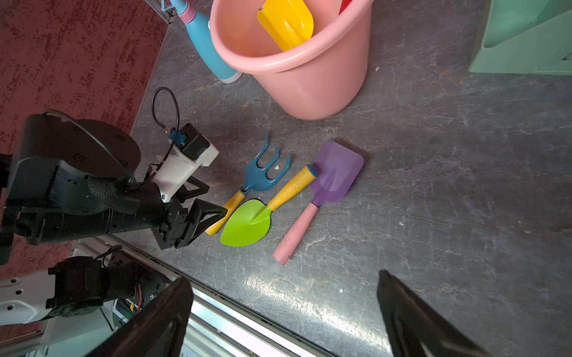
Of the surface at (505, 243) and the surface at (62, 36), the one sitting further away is the surface at (62, 36).
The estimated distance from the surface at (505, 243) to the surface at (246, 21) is 443 mm.
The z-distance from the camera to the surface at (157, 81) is 625 mm.
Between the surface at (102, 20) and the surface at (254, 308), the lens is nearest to the surface at (254, 308).
